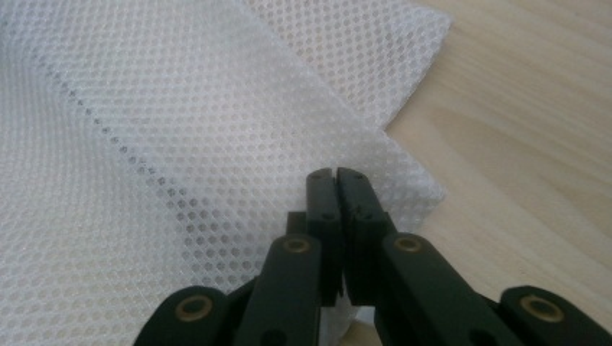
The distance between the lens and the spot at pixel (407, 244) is 68 mm.
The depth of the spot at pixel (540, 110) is 127 mm.
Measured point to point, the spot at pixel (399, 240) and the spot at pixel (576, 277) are 90 mm apart.
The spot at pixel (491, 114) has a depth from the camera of 127 mm.
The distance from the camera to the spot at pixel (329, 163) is 108 mm.
